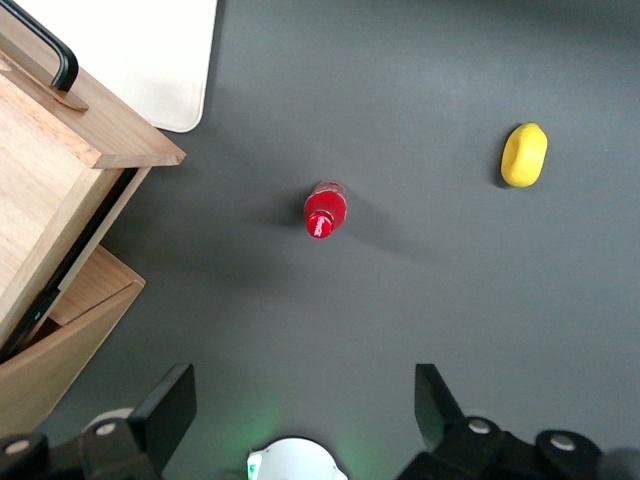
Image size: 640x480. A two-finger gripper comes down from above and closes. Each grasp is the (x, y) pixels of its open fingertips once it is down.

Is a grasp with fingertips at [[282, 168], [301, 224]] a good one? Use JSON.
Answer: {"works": false, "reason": "finger_hits_object"}

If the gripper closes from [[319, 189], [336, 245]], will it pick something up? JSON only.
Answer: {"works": true}

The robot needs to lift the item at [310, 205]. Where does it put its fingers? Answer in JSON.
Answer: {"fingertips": [[290, 219], [354, 213]]}

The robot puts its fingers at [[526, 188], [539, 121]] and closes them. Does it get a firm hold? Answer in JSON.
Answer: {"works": true}

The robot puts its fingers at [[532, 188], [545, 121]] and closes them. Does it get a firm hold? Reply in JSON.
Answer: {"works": false, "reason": "slips"}

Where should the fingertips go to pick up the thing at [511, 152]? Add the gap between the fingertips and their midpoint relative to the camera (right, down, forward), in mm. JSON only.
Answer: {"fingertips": [[493, 161], [550, 150]], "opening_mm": 76, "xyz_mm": [270, -116, 524]}

